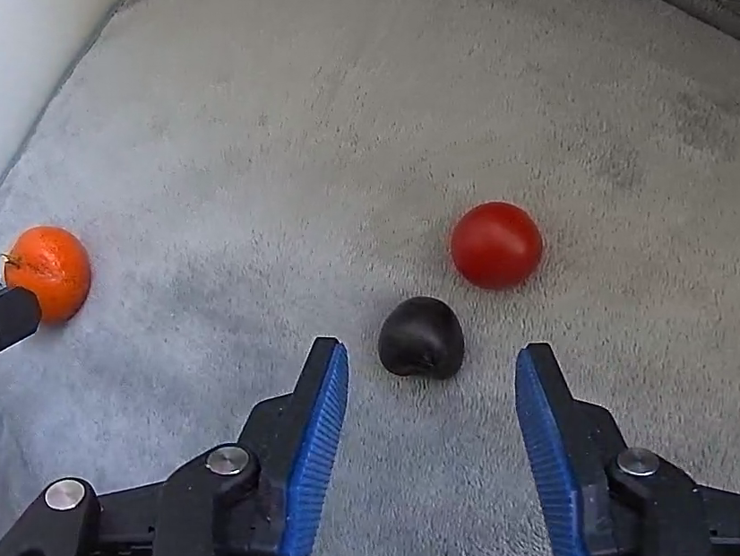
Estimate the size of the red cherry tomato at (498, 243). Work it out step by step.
Actual span ≈ 2.4 cm
Endpoints: (465, 277), (528, 214)
Span in the image = √((528 - 465)² + (277 - 214)²) = 89 px
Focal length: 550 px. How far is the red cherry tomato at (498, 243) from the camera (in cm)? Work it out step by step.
Distance from the camera = focal length × actual span / span in the image = 550 × 2.4 / 89 = 14.8 cm
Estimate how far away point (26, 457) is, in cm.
17.4
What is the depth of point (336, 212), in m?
0.18
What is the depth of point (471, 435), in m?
0.14
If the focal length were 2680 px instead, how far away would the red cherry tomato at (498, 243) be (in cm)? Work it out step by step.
Distance from the camera = focal length × actual span / span in the image = 2680 × 2.4 / 89 = 72.3 cm
